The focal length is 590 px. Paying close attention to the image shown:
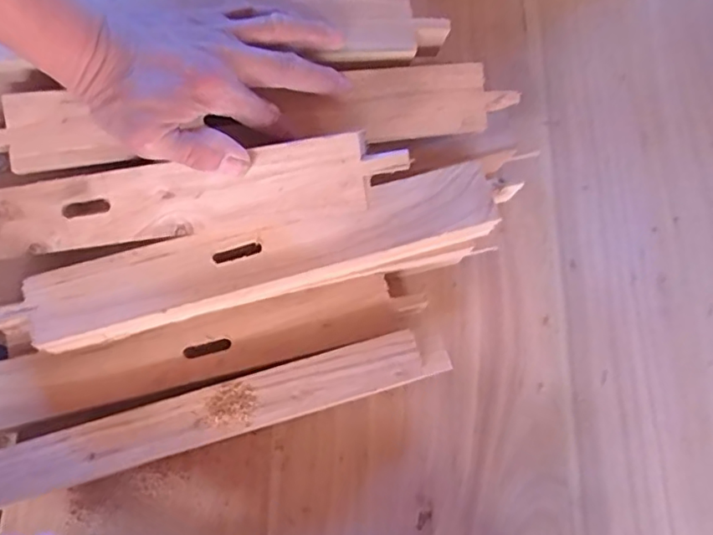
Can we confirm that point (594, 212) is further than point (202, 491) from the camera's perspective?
Yes

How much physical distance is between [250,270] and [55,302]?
13.7cm

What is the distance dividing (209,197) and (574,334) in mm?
331

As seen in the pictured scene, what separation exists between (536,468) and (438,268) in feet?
0.586

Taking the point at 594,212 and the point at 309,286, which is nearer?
the point at 309,286

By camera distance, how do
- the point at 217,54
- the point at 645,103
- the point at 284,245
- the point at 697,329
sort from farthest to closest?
the point at 645,103
the point at 697,329
the point at 284,245
the point at 217,54

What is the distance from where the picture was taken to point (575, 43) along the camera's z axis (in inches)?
24.43

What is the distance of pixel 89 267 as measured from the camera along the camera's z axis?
406 millimetres

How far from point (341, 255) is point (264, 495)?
19.6 centimetres

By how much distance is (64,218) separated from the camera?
0.404m

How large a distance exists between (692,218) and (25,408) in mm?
596

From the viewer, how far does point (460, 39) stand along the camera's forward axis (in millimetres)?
629

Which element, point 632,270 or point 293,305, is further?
point 632,270

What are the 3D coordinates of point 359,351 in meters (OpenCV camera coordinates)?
(0.001, 0.063, 0.445)

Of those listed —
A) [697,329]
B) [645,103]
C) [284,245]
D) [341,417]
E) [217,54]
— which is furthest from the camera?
[645,103]

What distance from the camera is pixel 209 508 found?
45.0cm

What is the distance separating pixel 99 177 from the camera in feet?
1.294

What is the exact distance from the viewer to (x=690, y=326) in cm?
53.4

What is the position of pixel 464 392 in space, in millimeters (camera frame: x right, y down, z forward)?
(88, 104, 498)

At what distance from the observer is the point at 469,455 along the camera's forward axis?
483mm

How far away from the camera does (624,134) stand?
0.595 meters

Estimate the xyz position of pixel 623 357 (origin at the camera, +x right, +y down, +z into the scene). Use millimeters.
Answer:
(224, 76, 516)

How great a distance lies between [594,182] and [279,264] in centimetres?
33.0
